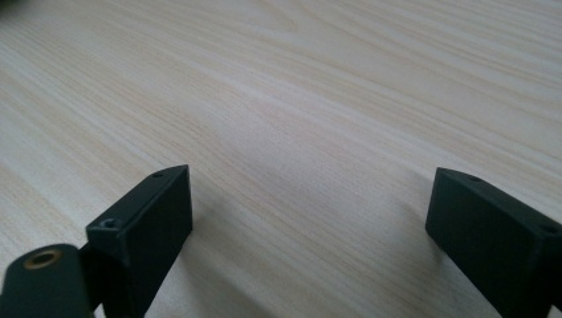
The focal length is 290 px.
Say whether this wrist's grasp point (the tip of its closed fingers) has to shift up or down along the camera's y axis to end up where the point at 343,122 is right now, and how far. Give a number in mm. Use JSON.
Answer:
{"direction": "up", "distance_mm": 23}

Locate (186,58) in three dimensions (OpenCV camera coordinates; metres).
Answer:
(-0.047, -0.050, 0.144)

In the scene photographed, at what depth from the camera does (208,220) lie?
0.107m

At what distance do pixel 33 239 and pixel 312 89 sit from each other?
125mm

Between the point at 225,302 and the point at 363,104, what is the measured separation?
0.100 metres

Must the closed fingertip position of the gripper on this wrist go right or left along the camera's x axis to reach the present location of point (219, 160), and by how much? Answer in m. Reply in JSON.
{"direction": "left", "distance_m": 0.034}

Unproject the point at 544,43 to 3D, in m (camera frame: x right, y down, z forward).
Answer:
(0.140, -0.061, 0.152)

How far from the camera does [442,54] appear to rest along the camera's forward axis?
0.483 feet

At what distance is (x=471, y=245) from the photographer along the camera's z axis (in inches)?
2.87

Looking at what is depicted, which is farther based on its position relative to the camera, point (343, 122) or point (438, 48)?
point (438, 48)

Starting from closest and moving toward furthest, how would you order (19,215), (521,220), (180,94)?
(521,220) < (19,215) < (180,94)

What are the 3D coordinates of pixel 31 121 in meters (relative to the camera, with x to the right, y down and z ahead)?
(-0.110, -0.016, 0.126)

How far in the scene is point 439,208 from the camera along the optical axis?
84mm

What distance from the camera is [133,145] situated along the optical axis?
0.121 metres

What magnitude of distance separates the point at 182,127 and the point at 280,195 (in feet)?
0.173

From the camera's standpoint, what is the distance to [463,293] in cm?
9.6

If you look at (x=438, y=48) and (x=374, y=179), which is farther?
(x=438, y=48)

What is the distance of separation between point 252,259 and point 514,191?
0.106m

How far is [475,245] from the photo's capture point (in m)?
0.072

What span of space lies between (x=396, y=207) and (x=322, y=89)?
2.47 inches

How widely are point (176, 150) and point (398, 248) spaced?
0.309 feet

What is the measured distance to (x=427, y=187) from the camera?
115 millimetres

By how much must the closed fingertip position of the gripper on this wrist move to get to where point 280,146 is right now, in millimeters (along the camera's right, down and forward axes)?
(-9, -12, 9)

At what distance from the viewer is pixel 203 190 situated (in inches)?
4.42

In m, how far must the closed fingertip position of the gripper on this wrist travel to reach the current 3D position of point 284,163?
0.010

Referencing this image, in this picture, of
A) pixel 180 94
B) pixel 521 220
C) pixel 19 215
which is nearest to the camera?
pixel 521 220

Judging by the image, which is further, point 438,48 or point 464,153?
point 438,48
